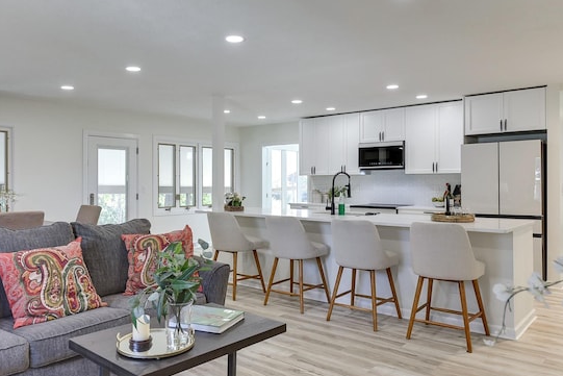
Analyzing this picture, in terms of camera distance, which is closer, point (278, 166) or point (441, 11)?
point (441, 11)

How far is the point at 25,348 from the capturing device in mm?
2201

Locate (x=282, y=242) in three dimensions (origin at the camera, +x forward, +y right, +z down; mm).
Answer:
(4356, 8, 522)

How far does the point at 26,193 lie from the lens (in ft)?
20.0

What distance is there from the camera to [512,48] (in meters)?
3.94

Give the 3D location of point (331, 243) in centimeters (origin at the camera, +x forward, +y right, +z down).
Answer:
(467, 51, 57)

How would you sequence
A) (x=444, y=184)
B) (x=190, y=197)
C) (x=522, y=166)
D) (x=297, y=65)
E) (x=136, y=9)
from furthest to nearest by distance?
(x=190, y=197) > (x=444, y=184) > (x=522, y=166) > (x=297, y=65) > (x=136, y=9)

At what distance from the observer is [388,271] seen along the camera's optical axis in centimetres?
397

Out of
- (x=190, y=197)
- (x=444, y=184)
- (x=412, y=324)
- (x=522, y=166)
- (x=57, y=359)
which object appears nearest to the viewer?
(x=57, y=359)

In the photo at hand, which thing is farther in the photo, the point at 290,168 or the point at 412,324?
the point at 290,168

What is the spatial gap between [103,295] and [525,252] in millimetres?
3379

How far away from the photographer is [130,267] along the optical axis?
3133 mm

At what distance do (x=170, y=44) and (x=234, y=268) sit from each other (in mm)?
2363

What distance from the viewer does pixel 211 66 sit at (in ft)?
14.6

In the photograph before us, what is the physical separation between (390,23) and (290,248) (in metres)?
2.13

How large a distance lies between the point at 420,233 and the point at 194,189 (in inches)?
220

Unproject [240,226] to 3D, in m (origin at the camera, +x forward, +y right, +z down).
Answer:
(5.45, -0.49, 0.47)

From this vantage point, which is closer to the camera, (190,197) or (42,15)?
(42,15)

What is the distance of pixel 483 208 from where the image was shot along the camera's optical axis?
5639 mm

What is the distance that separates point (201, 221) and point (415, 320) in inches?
209

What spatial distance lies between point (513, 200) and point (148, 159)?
215 inches

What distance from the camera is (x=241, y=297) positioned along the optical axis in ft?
16.1

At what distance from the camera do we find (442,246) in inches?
132
